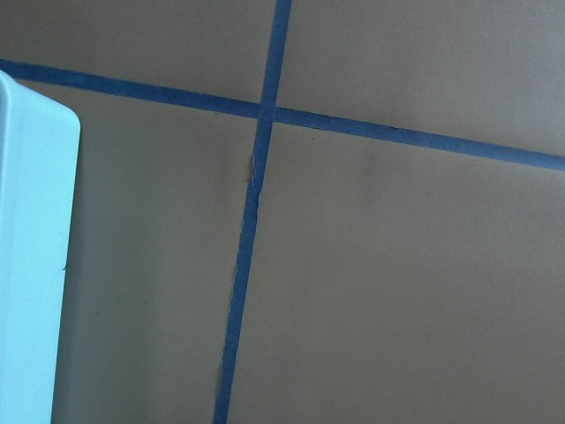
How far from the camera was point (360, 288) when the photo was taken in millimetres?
297

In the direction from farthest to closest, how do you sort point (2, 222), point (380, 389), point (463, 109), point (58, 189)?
point (380, 389) > point (463, 109) > point (58, 189) > point (2, 222)

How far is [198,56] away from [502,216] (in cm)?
24.4

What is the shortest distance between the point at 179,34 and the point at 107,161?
0.094 meters

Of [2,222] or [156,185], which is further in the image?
[156,185]

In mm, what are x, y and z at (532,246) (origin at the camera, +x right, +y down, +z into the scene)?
(188, 27, 308)

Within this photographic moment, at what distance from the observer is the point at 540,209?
30.5 cm

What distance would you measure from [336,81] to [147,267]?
7.04 inches

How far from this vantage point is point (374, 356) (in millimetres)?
305

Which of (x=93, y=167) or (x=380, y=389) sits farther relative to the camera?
(x=380, y=389)

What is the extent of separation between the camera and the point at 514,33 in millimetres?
284

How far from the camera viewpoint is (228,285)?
28.5 cm

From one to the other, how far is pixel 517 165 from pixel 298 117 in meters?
0.165

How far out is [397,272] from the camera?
29.8cm

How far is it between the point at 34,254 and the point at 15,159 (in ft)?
0.200

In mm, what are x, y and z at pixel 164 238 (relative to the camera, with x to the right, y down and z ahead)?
(-80, 19, 276)

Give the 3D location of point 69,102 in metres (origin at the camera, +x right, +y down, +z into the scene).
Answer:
(-0.135, -0.068, 0.257)

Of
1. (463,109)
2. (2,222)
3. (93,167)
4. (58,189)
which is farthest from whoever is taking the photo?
(463,109)

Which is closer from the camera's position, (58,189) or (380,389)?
(58,189)

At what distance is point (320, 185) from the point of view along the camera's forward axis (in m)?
0.283

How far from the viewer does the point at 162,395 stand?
29.1 centimetres

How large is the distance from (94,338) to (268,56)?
22.4 centimetres

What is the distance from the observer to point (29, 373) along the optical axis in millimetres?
228
